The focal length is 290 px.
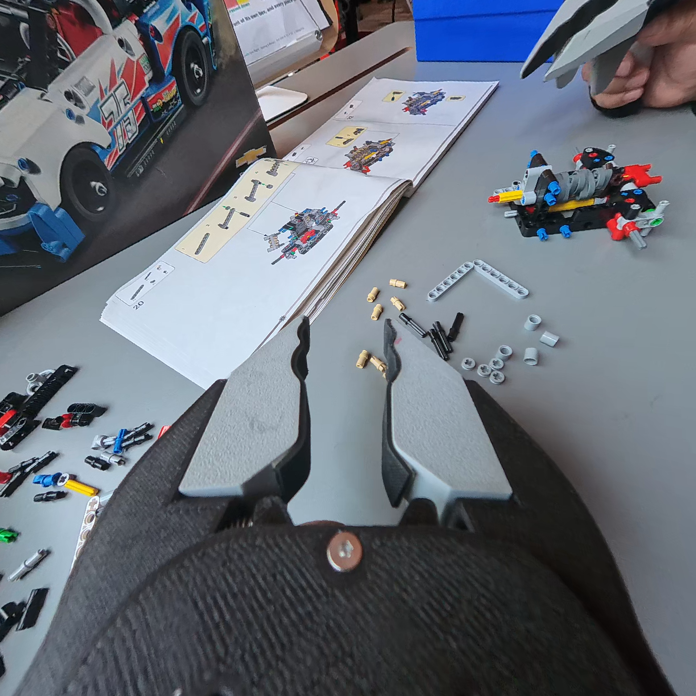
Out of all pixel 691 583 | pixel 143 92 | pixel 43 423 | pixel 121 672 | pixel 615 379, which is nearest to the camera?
pixel 121 672

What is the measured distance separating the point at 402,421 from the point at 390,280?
0.168 m

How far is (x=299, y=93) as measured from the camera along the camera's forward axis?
0.506m

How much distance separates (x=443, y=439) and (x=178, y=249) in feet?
1.093

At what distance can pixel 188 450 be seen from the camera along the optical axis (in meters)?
0.071

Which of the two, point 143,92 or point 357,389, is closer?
point 357,389

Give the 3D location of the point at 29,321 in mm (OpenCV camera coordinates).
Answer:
(-313, -26, 287)

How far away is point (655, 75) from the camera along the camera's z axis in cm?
27.4

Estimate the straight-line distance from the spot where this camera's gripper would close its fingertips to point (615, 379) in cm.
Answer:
15.5

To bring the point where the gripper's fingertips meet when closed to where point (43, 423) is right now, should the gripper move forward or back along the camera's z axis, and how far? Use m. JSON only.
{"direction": "forward", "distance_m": 0.053}

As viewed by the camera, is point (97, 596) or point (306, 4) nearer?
point (97, 596)

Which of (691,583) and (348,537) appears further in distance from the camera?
(691,583)

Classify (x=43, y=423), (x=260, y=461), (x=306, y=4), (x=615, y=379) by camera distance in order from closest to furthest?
1. (x=260, y=461)
2. (x=615, y=379)
3. (x=43, y=423)
4. (x=306, y=4)

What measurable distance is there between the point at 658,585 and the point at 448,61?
67.1 centimetres

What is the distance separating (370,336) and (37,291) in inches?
14.07

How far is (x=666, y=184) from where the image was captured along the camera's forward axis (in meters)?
0.240

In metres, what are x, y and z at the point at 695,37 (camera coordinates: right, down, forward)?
(0.278, -0.248, 0.234)

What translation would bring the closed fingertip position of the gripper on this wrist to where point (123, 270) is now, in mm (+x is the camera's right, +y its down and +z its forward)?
(-236, -66, 154)

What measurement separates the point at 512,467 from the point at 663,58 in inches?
16.74

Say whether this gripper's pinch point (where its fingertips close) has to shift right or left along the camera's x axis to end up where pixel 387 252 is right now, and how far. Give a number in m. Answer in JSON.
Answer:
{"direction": "right", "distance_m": 0.035}

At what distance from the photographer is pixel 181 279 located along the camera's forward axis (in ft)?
0.918

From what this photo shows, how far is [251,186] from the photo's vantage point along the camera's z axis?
32.9 centimetres

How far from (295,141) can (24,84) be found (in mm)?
270

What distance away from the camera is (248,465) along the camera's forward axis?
68 millimetres

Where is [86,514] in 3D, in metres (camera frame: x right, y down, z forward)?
(-0.152, 0.097, 0.170)

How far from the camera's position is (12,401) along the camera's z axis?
0.224m

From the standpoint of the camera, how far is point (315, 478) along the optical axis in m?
0.163
